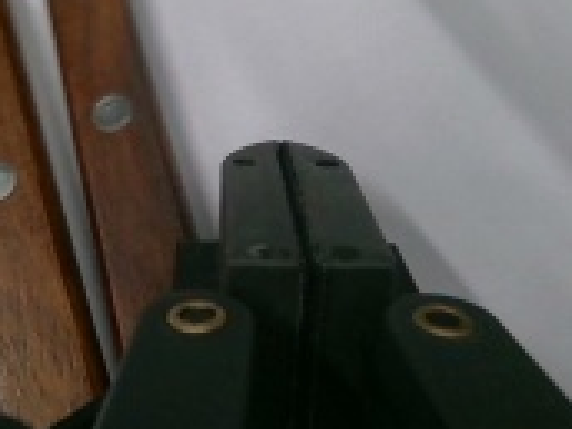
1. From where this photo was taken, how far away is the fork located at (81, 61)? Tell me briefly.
Depth: 11.0 cm.
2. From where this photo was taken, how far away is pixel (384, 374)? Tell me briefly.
Depth: 7.1 cm.
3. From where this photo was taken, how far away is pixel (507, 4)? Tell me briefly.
Depth: 12.4 cm.
